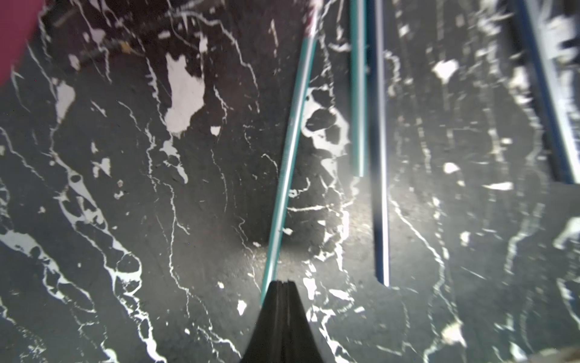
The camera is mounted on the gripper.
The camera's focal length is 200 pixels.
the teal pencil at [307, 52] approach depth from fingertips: 64 mm
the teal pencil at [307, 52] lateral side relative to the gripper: right
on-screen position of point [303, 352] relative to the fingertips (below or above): below
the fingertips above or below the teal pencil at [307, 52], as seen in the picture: below
